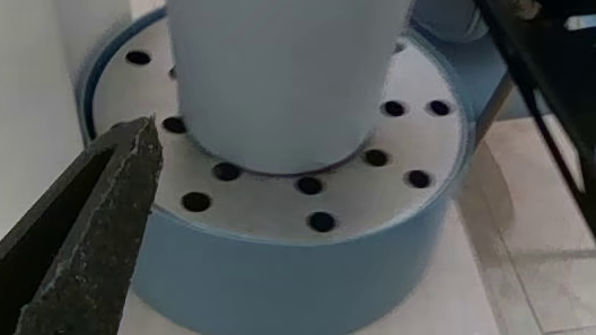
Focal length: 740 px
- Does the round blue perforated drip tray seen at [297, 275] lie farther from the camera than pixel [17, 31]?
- yes
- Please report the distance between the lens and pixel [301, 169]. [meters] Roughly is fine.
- 0.22 meters
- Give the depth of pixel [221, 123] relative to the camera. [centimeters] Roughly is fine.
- 21 centimeters
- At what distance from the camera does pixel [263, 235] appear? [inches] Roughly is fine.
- 8 inches
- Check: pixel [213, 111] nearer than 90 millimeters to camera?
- no
